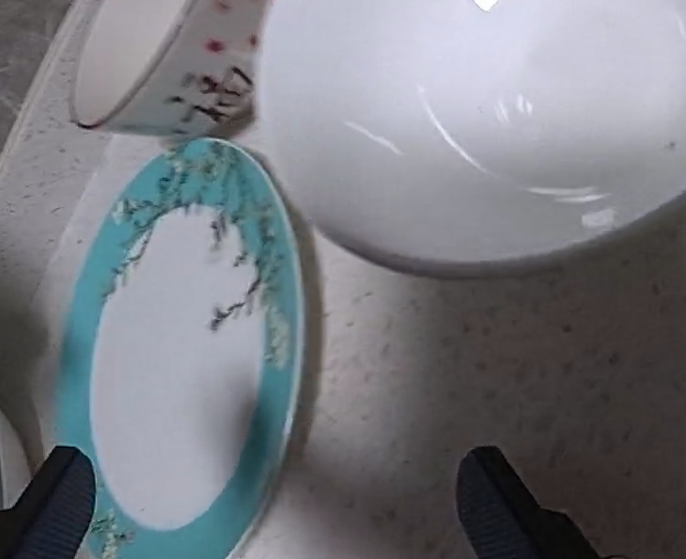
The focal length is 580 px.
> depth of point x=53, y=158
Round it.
~32 cm
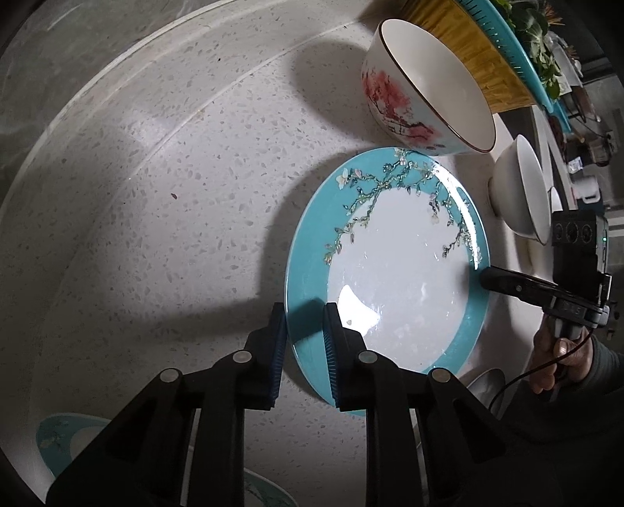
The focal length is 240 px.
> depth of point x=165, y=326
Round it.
~12 cm
